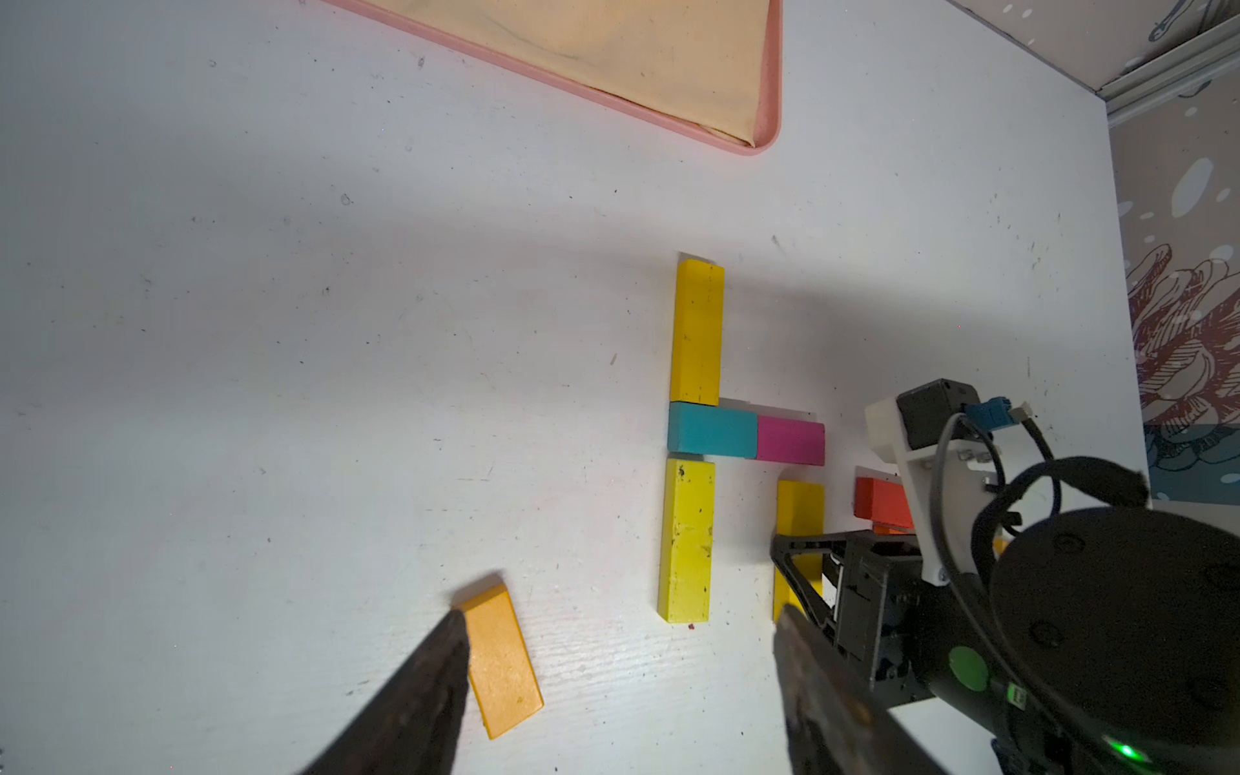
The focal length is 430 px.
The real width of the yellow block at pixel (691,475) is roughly 1.2 inches.
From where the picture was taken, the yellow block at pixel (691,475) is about 10.6 inches away.
